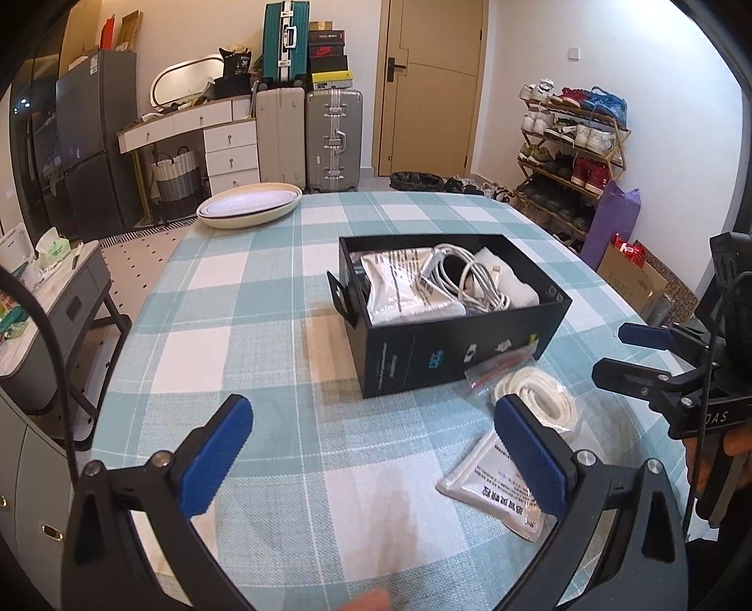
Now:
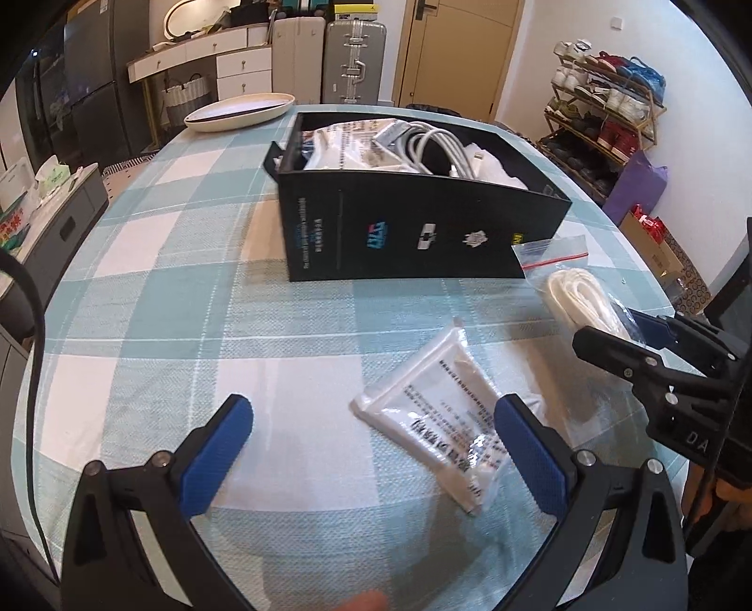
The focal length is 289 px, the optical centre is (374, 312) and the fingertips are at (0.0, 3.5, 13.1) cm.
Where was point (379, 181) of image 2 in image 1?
[442, 325]
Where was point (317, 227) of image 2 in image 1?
[393, 361]
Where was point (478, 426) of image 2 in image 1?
[524, 482]
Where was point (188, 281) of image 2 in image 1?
[266, 403]
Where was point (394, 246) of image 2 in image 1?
[446, 364]
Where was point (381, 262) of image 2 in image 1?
[435, 375]
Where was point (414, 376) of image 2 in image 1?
[479, 459]
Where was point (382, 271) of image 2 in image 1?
[435, 381]
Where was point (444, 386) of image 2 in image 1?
[499, 461]
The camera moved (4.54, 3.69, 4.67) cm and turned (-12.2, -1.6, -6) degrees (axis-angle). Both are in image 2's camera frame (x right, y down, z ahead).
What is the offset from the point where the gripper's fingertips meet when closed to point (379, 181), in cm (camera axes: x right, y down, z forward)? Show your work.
Same point in image 1: (442, 325)
Lens distortion: too large to triangulate
Depth by eye ≈ 12.6 cm
Right of the camera ≈ 0.3 cm
Down from the camera ≈ -6.1 cm
Offset = (right, down, depth) - fingertips = (0.3, -6.1, 12.6) - (0.0, 3.5, 13.1) = (0.3, -9.6, -0.5) cm
Would the fingertips close on that exact spot? no
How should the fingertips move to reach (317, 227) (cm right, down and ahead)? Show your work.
Same point in image 1: (393, 361)
Lens distortion: small
Corrected for the turn = (393, 361) rotated by (12.2, 1.6, 6) degrees = (399, 301)
Disparity in x = 399 - 317 = 82 px
Pixels from centre = 399 - 374 = 25 px
Depth = (focal length × move right - pixels from centre × move ahead) / disparity = (289 × 4.54 - 25 × 4.67) / 82 = (1312.06 - 116.75) / 82 = 1195.31 / 82 = 14.6 cm
Right of the camera ≈ -3.0 cm
Down from the camera ≈ -4.4 cm
Offset = (right, down, depth) - fingertips = (-3.0, -4.4, 14.6) - (0.0, 3.5, 13.1) = (-3.0, -7.9, 1.5) cm
Would the fingertips close on that exact spot? no
